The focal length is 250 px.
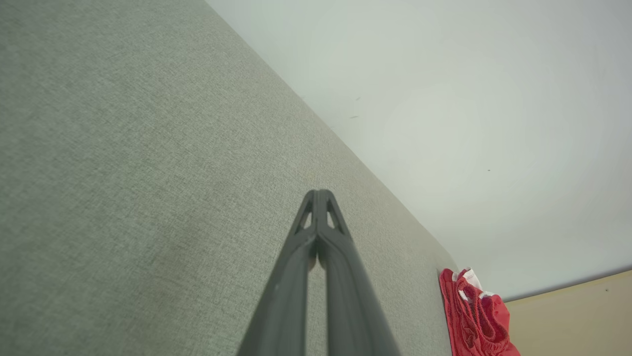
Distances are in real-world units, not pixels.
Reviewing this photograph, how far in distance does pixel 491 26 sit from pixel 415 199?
47.3 cm

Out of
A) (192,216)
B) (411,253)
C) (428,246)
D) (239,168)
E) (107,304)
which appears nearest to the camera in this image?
(107,304)

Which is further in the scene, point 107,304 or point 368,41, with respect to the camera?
point 368,41

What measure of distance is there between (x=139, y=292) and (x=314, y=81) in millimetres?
505

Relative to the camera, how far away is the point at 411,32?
0.459 m

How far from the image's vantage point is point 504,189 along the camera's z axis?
704 millimetres

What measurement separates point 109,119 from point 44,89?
32mm

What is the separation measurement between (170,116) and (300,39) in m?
0.399

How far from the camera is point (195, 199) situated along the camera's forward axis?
157 mm

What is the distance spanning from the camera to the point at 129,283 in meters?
0.118

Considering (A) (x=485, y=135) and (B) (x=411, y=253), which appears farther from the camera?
(A) (x=485, y=135)

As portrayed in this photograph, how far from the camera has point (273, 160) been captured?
0.227 meters

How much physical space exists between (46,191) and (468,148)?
733 millimetres

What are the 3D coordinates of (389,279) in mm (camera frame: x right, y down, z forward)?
(89, 123, 299)

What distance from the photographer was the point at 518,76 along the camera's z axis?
49.2 cm

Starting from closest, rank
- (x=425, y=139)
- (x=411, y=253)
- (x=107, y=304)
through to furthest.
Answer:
1. (x=107, y=304)
2. (x=411, y=253)
3. (x=425, y=139)

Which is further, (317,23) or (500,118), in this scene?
(500,118)

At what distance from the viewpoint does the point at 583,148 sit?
1.937 feet

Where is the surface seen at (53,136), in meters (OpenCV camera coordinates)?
(-0.132, -0.020, 0.114)

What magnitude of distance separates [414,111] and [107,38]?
0.555 meters

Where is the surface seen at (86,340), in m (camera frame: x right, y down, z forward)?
(-0.098, 0.070, 0.099)

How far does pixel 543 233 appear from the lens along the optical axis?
829mm

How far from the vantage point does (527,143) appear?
59.8 centimetres
